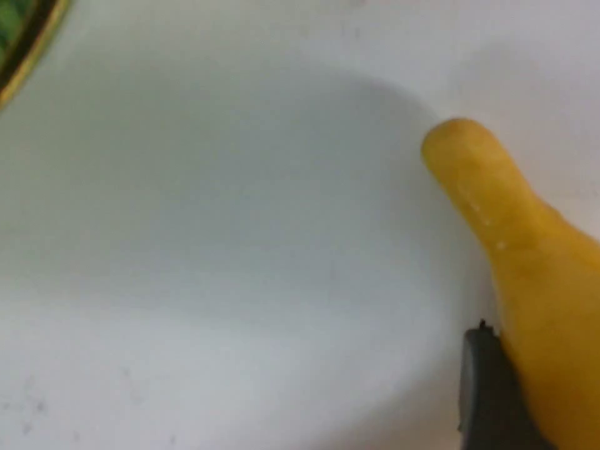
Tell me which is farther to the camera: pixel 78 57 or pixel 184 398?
pixel 184 398

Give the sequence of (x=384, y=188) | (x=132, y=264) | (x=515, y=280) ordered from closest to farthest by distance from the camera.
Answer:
(x=515, y=280) → (x=384, y=188) → (x=132, y=264)

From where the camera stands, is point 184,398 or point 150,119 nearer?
point 150,119

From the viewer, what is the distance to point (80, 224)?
0.461 feet

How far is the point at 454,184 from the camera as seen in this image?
0.345 feet

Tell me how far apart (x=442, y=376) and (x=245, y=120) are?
0.08 meters

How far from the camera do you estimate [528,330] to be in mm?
91

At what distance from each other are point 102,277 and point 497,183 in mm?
98

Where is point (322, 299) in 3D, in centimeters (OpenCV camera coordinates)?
(0.5, 1.8, 13.6)

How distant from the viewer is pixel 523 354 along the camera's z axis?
0.299 feet

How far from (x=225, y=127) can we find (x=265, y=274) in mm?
36

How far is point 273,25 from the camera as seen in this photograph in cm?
11.4

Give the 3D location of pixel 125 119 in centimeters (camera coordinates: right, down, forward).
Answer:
(-3.8, -2.3, 12.8)

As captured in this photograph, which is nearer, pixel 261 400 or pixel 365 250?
pixel 365 250

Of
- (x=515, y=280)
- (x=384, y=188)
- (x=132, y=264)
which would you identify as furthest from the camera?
(x=132, y=264)

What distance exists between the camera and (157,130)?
128mm

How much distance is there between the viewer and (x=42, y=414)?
167 mm

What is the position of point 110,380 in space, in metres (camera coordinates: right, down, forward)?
(-0.050, 0.042, 0.158)

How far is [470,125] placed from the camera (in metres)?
0.11

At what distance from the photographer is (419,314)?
5.22 inches

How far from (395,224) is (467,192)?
0.03m
